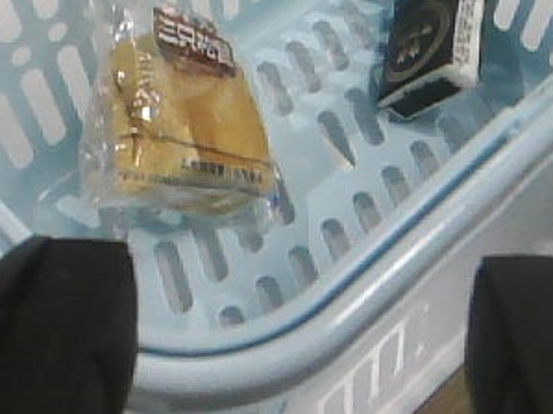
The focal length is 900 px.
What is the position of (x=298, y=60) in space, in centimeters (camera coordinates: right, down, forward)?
(1.2, -8.1, 49.5)

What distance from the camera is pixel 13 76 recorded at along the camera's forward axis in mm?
397

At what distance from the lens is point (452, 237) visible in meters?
0.247

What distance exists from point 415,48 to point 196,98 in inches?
4.82

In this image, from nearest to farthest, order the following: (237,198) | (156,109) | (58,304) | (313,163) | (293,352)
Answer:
(58,304)
(293,352)
(156,109)
(237,198)
(313,163)

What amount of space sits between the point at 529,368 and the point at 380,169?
373 millimetres

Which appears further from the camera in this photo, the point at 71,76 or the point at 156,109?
the point at 71,76

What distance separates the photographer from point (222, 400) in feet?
0.748

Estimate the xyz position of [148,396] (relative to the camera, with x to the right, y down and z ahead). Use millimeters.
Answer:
(-30, 45, 227)

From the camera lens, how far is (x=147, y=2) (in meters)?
0.425

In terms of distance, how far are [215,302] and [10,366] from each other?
34.0 cm

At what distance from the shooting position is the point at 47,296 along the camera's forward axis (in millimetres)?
102

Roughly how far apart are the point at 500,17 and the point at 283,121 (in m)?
0.128

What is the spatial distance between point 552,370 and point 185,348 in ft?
0.492

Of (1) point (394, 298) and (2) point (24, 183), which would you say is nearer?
(1) point (394, 298)

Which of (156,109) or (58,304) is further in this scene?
(156,109)

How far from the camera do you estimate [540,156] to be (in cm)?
26.1

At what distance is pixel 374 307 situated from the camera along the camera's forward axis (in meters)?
0.237

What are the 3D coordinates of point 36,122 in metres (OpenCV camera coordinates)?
(-0.112, -0.039, 0.426)

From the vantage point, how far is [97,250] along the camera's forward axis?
112mm

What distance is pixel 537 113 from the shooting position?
26.7 cm

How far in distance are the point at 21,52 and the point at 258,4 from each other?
0.148m

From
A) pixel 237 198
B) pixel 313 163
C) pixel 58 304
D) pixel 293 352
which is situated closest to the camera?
pixel 58 304
